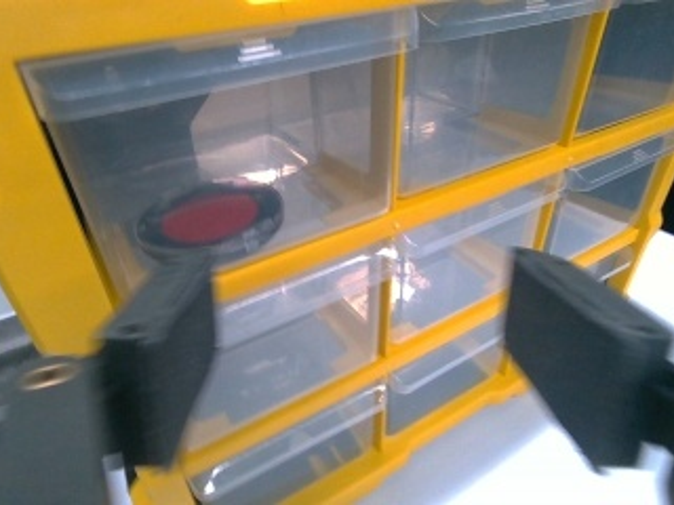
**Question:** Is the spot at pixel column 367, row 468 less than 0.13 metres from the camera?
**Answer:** no

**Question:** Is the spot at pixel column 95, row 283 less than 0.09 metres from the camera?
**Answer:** no

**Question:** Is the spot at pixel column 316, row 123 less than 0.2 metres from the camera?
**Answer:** yes

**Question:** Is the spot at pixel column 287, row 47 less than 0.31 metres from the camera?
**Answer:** yes

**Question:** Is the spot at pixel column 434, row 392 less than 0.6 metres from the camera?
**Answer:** yes

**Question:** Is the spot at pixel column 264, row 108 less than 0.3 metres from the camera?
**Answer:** yes

